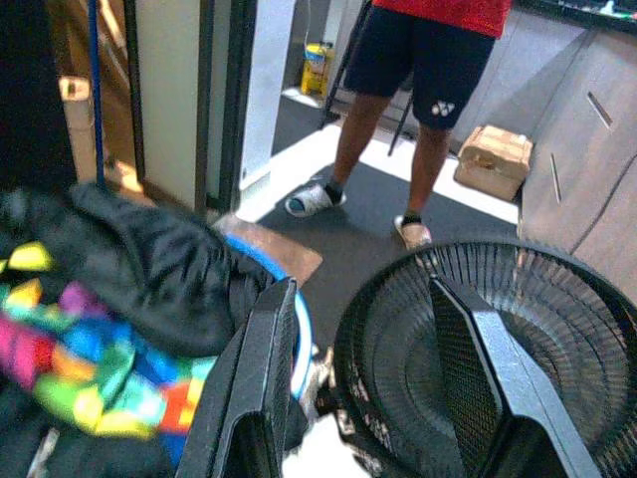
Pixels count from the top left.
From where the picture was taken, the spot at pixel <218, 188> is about 131.3 centimetres away.
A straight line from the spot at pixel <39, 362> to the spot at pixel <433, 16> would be 112.2 centimetres long.
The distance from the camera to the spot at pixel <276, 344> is 8.3 centimetres.
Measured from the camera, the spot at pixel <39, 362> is 27.4 centimetres away.
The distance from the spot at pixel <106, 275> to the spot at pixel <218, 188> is 102.3 centimetres.
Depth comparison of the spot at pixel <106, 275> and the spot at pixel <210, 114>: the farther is the spot at pixel <210, 114>.
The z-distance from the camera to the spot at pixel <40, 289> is 30.4 centimetres.
